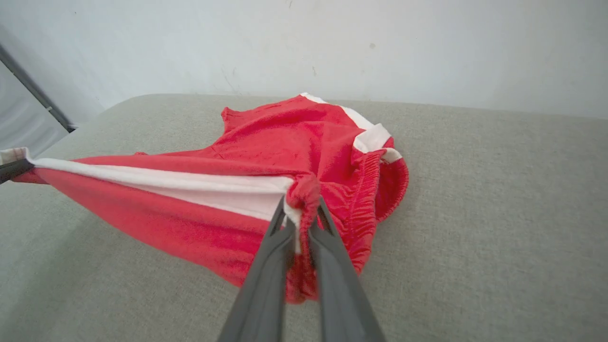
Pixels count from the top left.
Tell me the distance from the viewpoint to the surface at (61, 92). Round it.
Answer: 114cm
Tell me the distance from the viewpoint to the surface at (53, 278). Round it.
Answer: 22cm
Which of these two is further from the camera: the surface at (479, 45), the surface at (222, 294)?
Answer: The surface at (479, 45)
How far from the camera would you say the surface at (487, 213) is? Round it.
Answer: 19cm
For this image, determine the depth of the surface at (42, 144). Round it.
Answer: 117cm
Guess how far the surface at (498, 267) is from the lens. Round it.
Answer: 16cm
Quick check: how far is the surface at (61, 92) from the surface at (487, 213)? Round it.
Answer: 175cm
